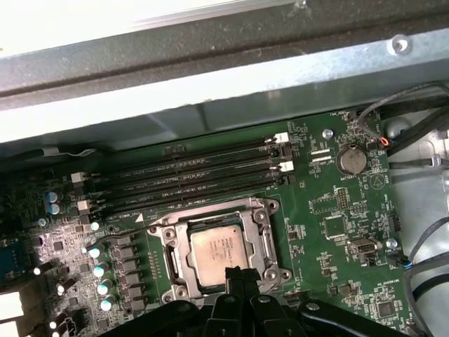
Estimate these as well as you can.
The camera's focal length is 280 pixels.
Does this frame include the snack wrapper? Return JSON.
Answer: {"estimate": false}
gripper aperture needed for the coin battery, in millimetres? Return JSON.
Answer: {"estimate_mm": 23}
